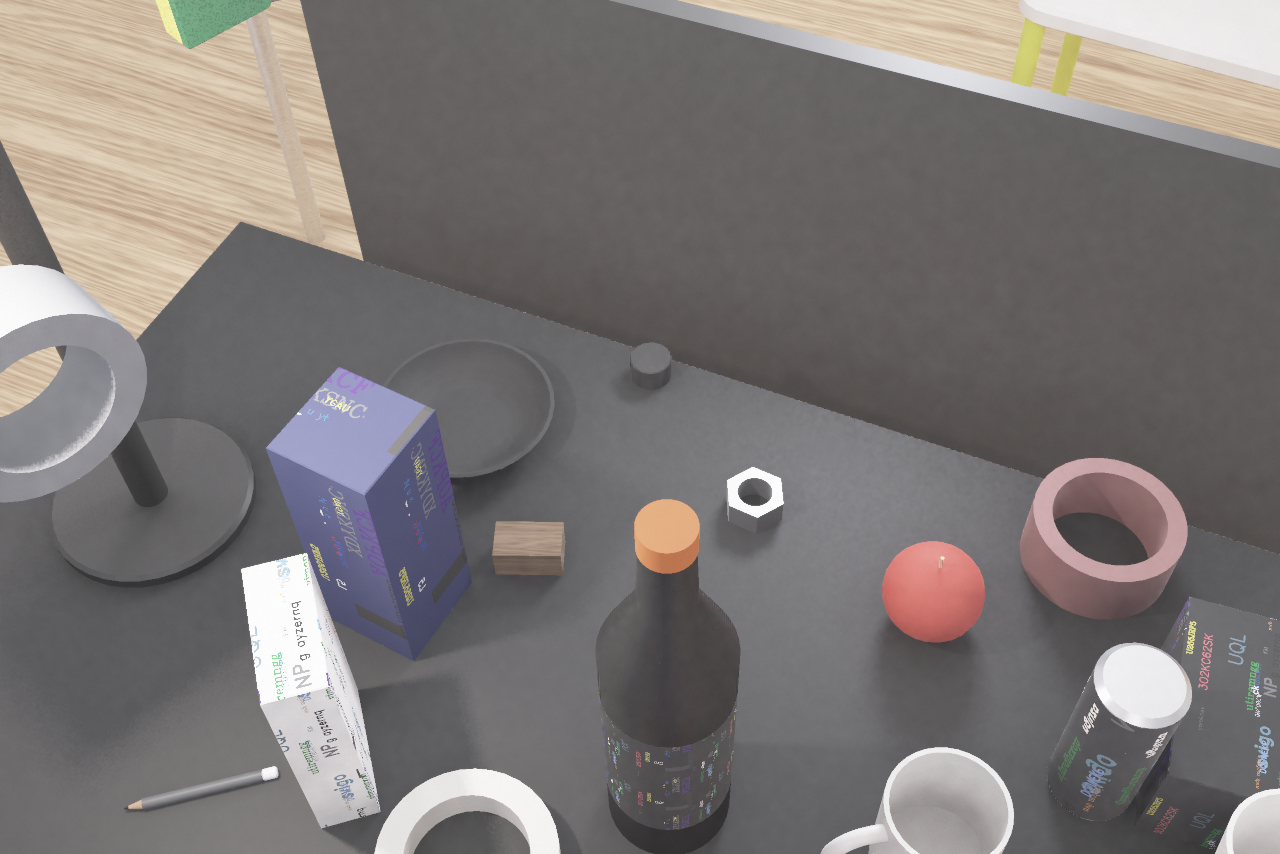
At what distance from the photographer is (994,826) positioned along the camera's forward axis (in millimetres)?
825

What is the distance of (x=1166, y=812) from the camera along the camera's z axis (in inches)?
33.09

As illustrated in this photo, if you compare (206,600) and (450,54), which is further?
(450,54)

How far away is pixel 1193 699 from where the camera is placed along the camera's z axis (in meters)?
0.836

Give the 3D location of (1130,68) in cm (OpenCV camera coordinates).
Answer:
(83.5, -61.1, 240.2)

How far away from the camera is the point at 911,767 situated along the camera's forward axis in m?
0.821

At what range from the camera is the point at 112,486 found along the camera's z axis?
1025 millimetres

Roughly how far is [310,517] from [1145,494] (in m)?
0.558

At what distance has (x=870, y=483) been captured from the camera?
103.1 cm

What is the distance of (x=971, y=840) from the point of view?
85.9 cm

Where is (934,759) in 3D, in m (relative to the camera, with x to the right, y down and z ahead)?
(0.172, 0.194, 0.822)

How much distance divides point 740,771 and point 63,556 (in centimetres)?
49.6

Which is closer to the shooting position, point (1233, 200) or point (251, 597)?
point (251, 597)

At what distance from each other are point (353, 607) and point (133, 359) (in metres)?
0.264

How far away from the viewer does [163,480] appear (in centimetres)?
101.3

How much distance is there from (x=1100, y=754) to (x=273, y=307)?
71.9 centimetres

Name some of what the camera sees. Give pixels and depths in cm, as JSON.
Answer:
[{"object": "cylinder", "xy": [650, 366], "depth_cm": 107.8}, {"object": "bottle", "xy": [668, 692], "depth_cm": 70.7}]

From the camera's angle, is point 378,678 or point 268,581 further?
point 378,678
